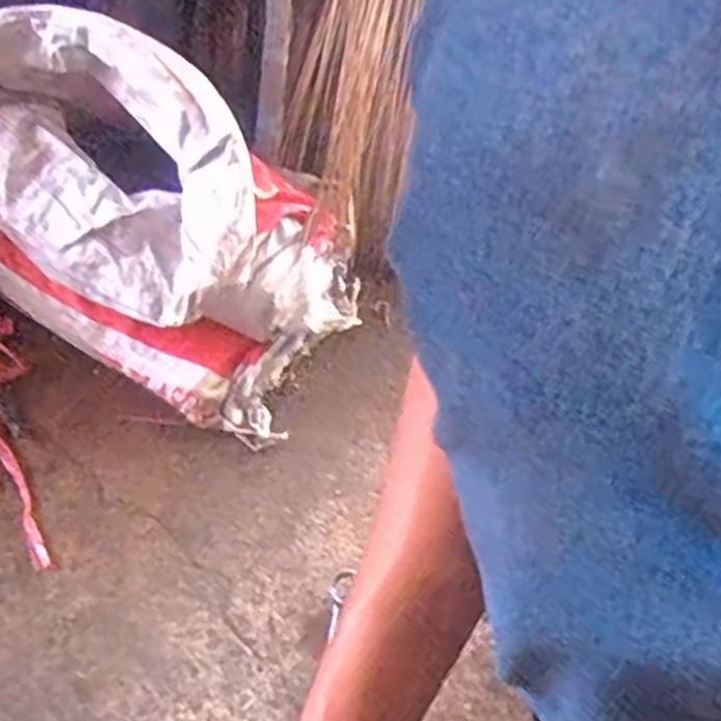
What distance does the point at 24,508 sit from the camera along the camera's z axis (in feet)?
2.007

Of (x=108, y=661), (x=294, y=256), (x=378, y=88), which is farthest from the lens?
(x=378, y=88)

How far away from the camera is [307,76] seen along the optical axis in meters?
0.830

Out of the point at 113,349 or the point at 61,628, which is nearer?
the point at 61,628

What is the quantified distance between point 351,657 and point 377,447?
37.2 cm

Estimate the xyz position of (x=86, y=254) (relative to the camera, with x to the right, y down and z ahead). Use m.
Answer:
(-0.224, -0.086, 0.630)

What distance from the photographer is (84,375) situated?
0.726 m

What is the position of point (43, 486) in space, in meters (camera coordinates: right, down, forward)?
(-0.262, 0.104, 0.633)

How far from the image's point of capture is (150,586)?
22.79 inches

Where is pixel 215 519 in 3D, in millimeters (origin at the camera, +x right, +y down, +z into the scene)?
(-117, 128, 625)

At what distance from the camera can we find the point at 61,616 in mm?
554

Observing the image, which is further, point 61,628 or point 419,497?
point 61,628

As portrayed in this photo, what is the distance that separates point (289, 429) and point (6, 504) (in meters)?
0.241

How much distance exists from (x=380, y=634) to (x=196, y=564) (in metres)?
0.309

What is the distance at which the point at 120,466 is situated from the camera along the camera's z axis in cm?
65.6

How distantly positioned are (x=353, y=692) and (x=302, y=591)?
0.923ft

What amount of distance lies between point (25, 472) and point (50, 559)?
92mm

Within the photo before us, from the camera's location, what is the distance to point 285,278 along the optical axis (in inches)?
25.69

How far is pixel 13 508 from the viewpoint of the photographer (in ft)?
2.012

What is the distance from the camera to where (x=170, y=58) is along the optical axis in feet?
2.018

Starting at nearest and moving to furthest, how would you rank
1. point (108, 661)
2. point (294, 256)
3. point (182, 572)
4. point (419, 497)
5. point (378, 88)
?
point (419, 497), point (108, 661), point (182, 572), point (294, 256), point (378, 88)

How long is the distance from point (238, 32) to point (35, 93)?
29.6 centimetres

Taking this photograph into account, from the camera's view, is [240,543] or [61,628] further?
[240,543]
